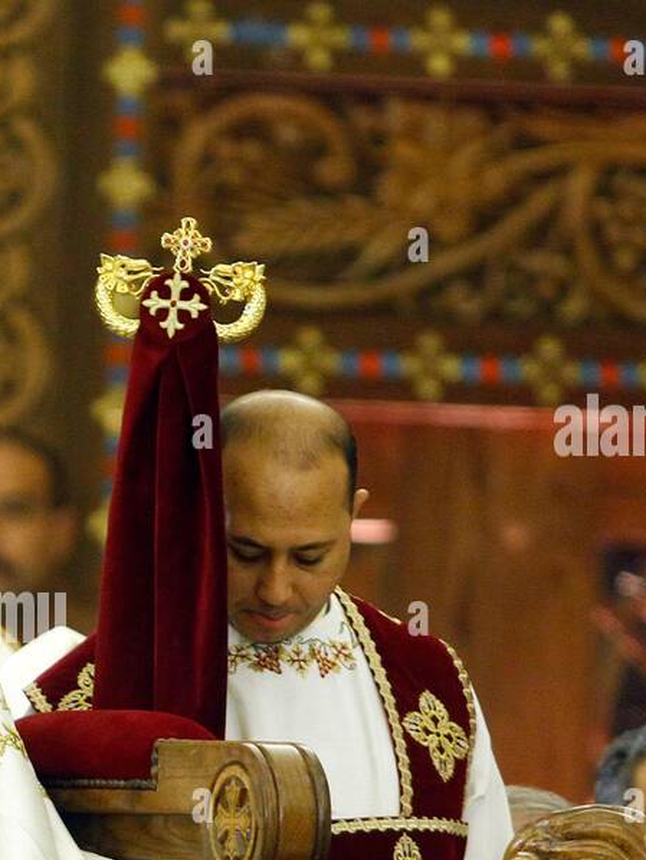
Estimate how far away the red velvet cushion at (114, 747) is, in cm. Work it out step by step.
Edges: (24, 743), (215, 738)
Physical size ~ 29.2 cm
Size in pixels = sqrt((215 - 24)**2 + (743 - 738)**2) = 191 px
Focal length ~ 5850 px
Depth = focal length * physical size / size in pixels = 5850 * 29.2 / 191 = 894.3 cm
